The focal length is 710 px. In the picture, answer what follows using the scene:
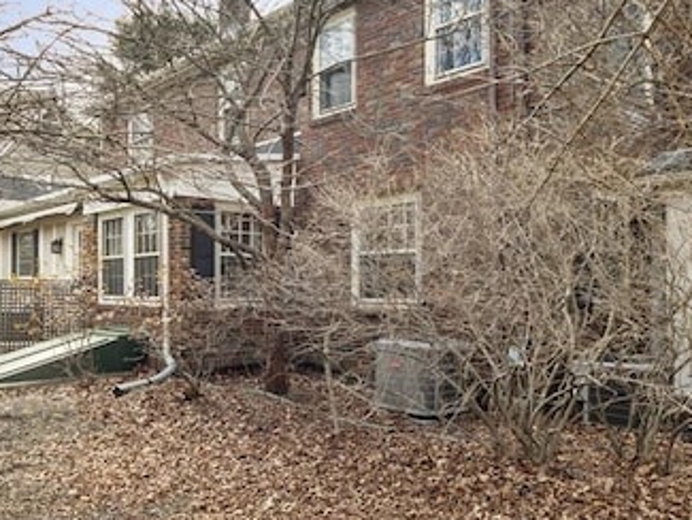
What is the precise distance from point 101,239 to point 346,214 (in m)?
7.13

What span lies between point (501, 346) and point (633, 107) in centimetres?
305

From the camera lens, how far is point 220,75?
8816 millimetres

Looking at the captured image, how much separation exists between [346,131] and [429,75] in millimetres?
1502

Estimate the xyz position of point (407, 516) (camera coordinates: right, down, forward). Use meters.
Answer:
(0.42, 1.80, 4.96)

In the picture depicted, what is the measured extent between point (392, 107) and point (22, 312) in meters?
6.81

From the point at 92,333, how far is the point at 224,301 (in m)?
2.96

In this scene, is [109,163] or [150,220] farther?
[150,220]

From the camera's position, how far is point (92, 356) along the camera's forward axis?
9853 mm

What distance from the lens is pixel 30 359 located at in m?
9.85

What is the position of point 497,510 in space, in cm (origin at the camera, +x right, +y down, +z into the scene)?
(104, 174, 496)

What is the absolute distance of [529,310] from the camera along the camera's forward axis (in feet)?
16.2

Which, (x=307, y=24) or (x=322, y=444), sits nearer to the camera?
(x=322, y=444)

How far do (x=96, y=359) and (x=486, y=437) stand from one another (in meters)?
5.95

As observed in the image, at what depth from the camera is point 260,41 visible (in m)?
8.64

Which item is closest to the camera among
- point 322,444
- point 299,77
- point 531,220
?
point 531,220

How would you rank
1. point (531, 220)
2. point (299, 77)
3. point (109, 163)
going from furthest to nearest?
point (299, 77) > point (531, 220) > point (109, 163)

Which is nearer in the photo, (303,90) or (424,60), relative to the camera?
(303,90)

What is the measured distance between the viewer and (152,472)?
592 cm

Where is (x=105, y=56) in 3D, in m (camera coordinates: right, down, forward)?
(-1.26, -1.05, 3.67)

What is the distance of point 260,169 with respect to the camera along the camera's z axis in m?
8.03

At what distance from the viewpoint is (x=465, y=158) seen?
6.24 m

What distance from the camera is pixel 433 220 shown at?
5.85 meters
